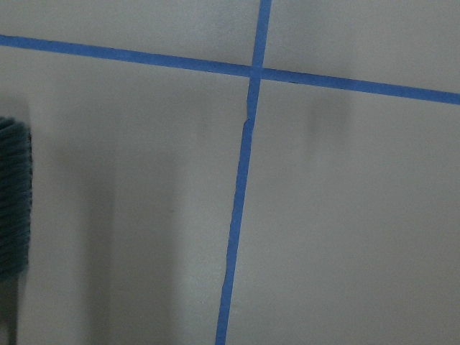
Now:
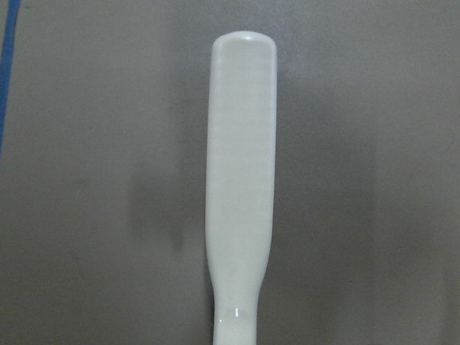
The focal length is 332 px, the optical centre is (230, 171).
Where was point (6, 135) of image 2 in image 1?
out of view
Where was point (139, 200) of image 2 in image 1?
out of view
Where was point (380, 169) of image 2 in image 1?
[118, 208]
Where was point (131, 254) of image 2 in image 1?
out of view
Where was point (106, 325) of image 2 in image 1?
out of view
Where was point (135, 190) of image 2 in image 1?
out of view
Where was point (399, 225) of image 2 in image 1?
[131, 251]
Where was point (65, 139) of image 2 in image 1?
out of view
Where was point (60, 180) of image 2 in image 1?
out of view
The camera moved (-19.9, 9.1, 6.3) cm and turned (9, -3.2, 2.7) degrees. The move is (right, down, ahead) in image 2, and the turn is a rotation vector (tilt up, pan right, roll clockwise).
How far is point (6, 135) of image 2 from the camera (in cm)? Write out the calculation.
Match in image 1: out of view, so can't triangulate
Depth ≈ 26.1 cm
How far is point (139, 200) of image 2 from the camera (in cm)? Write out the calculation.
Match in image 1: out of view, so can't triangulate
Depth ≈ 25.5 cm
